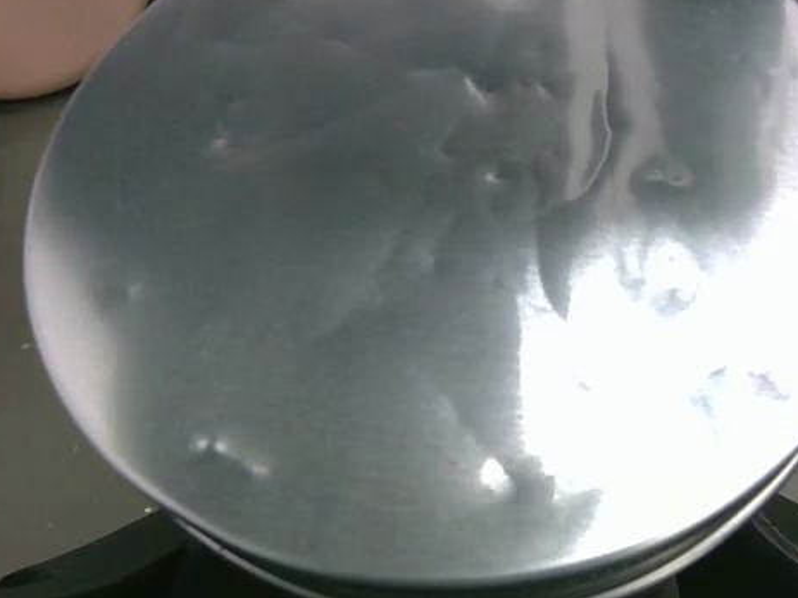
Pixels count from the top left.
Prompt: Depth of the silver lid from the viewer? A rough figure will do.
Response: 63 mm

Prompt: how far left or right do the fingers have to go to be in line with the silver lid
A rough figure will do.
Response: left 3 mm

